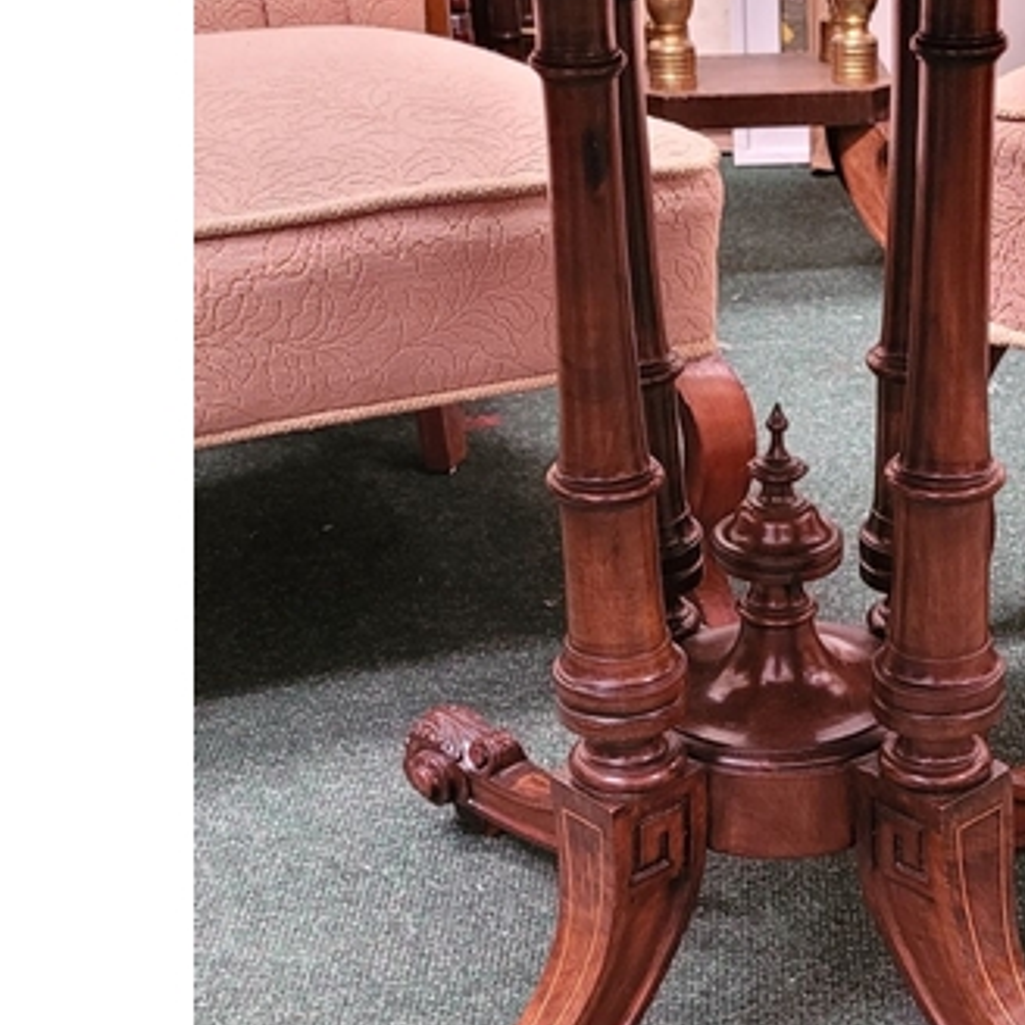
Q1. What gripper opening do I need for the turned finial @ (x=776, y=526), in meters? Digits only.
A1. 0.07

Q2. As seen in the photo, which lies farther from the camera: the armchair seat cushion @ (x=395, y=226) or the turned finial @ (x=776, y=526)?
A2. armchair seat cushion

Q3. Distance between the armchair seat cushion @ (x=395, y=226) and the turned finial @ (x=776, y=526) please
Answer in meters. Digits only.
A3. 0.52

